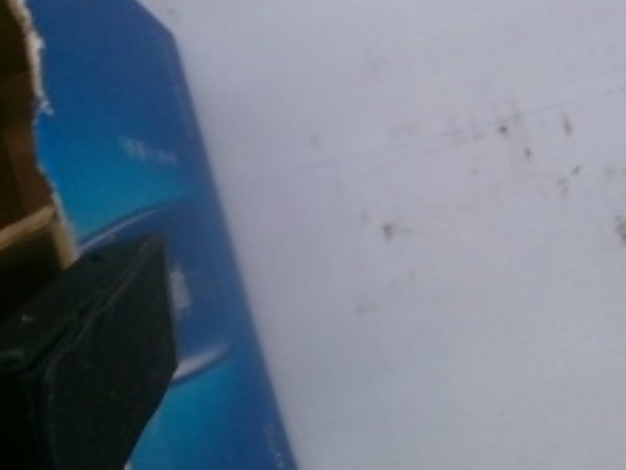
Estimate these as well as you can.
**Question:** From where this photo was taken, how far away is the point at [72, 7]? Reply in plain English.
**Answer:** Depth: 190 mm.

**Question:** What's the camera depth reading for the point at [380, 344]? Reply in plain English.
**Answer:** Approximately 313 mm.

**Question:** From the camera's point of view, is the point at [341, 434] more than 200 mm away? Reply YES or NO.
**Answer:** YES

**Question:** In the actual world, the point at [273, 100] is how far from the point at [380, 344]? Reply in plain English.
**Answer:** Somewhere around 135 mm.

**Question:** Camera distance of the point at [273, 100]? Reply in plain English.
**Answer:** 310 mm, roughly.

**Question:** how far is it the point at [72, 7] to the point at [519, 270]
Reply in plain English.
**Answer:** Roughly 227 mm in a straight line.

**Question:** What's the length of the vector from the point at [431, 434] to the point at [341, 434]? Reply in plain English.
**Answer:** roughly 47 mm

